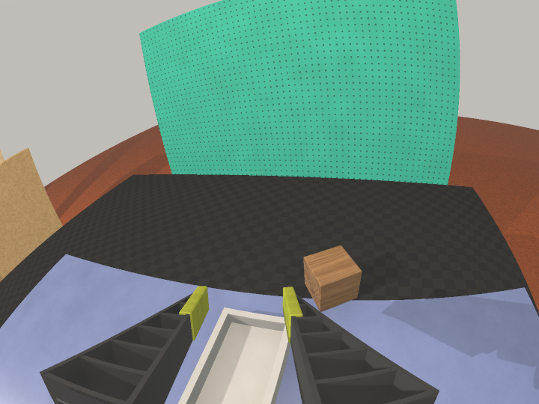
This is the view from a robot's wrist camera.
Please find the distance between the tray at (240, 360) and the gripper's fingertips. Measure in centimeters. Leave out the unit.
8.3
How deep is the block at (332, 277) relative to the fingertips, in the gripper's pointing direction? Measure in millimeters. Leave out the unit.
59
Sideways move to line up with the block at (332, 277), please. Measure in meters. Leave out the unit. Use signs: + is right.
0.066
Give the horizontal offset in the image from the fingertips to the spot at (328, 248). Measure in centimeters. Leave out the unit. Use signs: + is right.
8.6
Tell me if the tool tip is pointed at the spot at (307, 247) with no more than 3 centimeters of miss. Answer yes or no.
No
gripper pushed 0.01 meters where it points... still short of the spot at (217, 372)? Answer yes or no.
Yes
